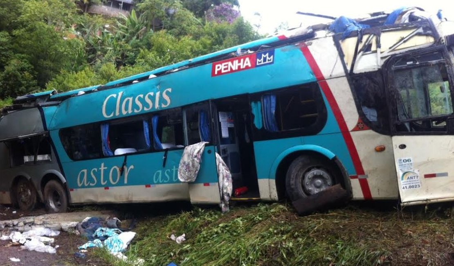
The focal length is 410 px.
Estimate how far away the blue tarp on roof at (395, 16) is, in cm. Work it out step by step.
Edges: (402, 7), (386, 24)
Actual size ~ 33.3 cm
Size in pixels = sqrt((402 - 386)**2 + (24 - 7)**2) = 23 px
Distance = focal length * actual size / size in pixels = 410 * 33.3 / 23 = 593.6 cm
